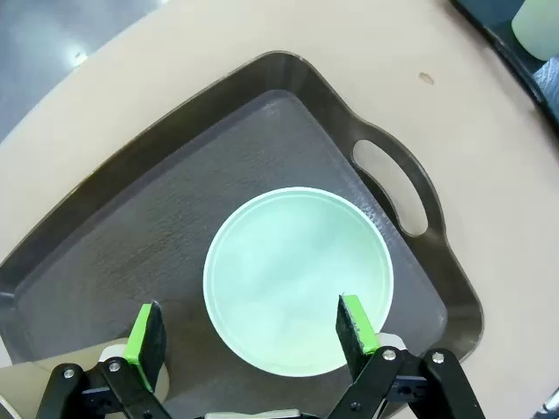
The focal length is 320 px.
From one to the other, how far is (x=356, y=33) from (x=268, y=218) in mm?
206

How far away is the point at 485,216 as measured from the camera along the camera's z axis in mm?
240

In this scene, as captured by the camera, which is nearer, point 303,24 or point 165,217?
point 165,217

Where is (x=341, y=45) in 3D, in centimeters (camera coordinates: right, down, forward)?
(5.8, -15.3, 26.8)

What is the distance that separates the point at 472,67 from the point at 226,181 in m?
0.27

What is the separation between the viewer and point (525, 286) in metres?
0.23

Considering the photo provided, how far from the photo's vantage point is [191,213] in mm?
246

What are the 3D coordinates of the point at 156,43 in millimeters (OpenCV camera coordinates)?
(-124, -170, 278)

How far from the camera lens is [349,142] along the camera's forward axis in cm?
24.0

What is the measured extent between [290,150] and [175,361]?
19.5cm

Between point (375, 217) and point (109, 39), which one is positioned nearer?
point (375, 217)

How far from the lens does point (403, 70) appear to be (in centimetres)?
26.2

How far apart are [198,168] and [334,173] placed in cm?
10.9

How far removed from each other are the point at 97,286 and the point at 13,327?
13.3cm

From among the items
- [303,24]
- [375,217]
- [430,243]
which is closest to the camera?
[430,243]

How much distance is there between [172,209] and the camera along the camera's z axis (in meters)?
0.25

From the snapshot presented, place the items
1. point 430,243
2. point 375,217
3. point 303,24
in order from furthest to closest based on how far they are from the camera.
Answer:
point 303,24
point 375,217
point 430,243

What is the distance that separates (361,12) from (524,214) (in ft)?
0.83

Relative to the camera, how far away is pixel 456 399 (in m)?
0.07

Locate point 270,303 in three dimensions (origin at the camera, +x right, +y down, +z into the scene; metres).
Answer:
(-0.005, 0.059, 0.195)

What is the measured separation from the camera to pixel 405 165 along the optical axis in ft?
0.70

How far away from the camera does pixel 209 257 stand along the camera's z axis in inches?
7.18

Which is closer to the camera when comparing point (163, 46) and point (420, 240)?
point (420, 240)
